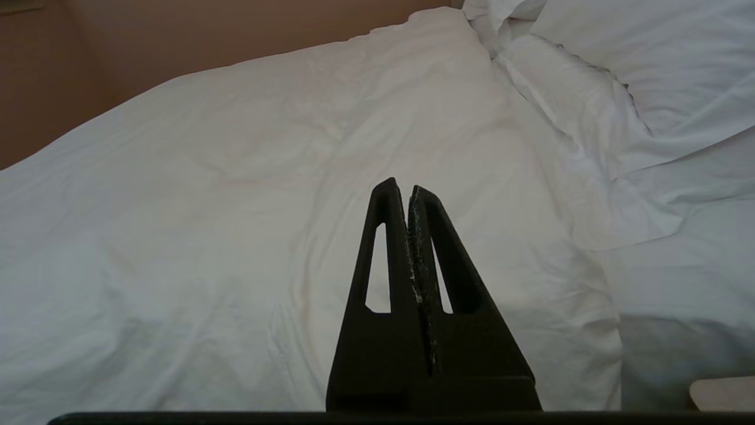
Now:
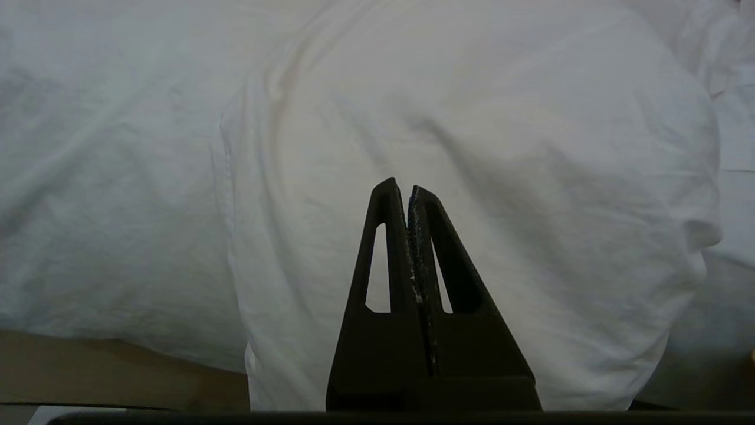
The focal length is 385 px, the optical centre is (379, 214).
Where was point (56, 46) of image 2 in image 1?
[150, 294]
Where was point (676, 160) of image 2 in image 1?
[564, 286]
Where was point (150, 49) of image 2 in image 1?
[208, 278]
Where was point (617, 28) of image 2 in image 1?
[511, 183]
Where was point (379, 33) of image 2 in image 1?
[355, 233]
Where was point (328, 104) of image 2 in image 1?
[335, 300]
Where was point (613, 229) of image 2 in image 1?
[540, 341]
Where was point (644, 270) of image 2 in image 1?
[571, 362]
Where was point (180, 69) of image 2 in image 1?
[232, 289]
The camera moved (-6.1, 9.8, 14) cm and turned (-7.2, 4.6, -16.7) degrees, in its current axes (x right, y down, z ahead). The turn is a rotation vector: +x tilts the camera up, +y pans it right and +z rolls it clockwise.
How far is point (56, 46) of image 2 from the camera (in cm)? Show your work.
In image 1: (150, 294)
Lens distortion: small
With the camera's turn undone = (150, 294) rotated by (7.2, -4.6, 16.7) degrees = (101, 172)
Shift in y = 172 - 46 = 126 px
Pixels from centre = 172 - 214 = -42 px
Depth = (focal length · move down - pixels from centre · move ahead) / shift = (385 · 9.8 - (-42) · 14) / 126 = (3773 - (-588)) / 126 = 4361 / 126 = 34.6 cm
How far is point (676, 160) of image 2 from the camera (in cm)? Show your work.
In image 1: (564, 286)
Lens distortion: small
With the camera's turn undone = (564, 286) rotated by (7.2, -4.6, 16.7) degrees = (504, 279)
Shift in x = 504 - 676 = -172 px
Pixels from centre = 504 - 379 = 125 px
Depth = (focal length · move right - pixels from centre · move ahead) / shift = (385 · (-6.1) - 125 · 14) / (-172) = (-2348.5 - 1750) / (-172) = -4098.5 / (-172) = 23.8 cm
